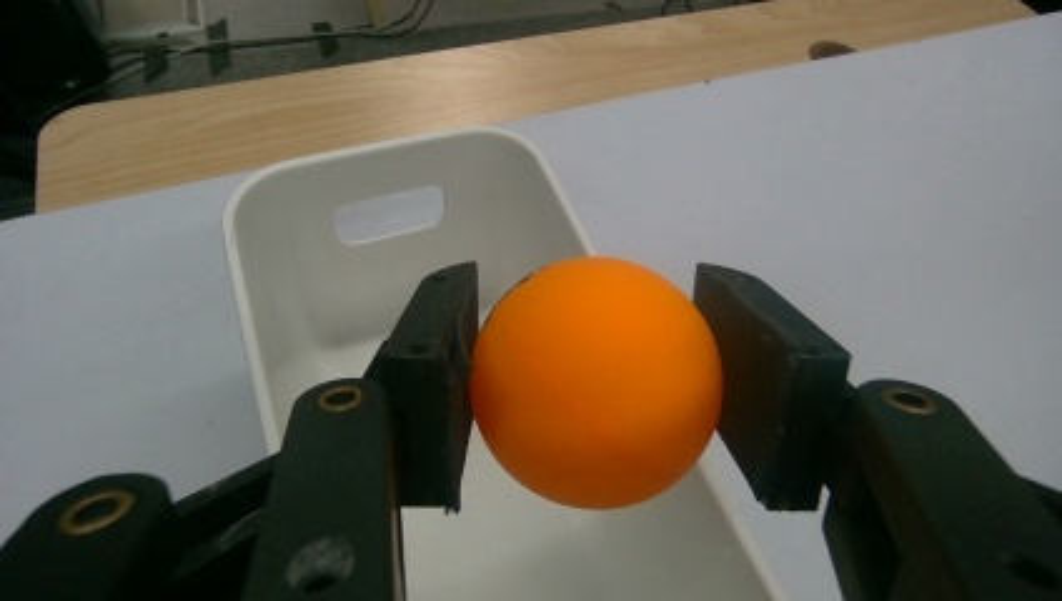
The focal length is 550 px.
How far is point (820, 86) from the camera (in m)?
0.38
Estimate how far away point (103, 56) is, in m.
1.32
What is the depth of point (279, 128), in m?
0.34
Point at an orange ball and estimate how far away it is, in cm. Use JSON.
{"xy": [594, 354], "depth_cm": 8.0}
